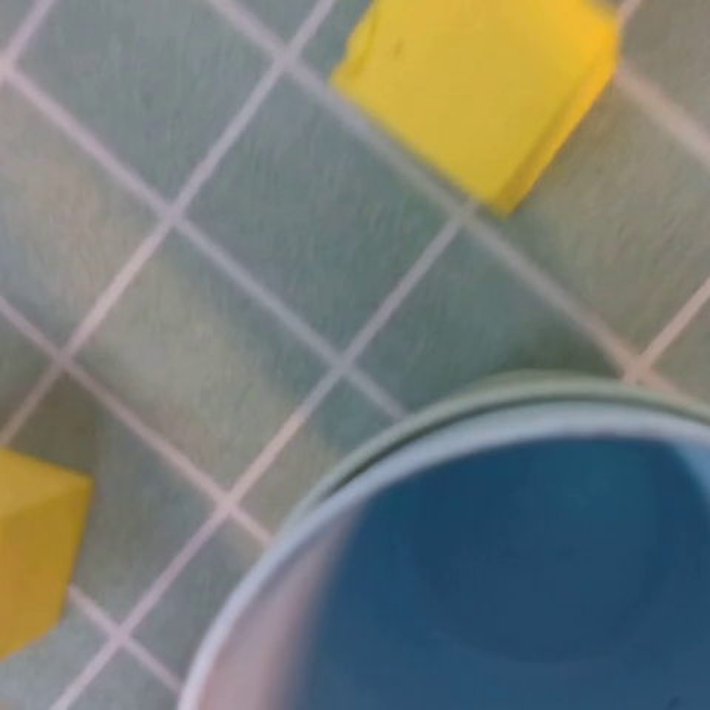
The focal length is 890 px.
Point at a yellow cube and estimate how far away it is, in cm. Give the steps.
Position in the image: (45, 499)
Edges: (45, 463), (45, 632)
Span in the image = 632 - 463 = 169 px
Physical span ~ 3.7 cm
Depth = focal length * physical span / span in the image = 890 * 3.7 / 169 = 19.5 cm
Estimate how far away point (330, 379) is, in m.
0.190
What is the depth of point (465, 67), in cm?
14.6
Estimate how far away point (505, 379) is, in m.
0.184
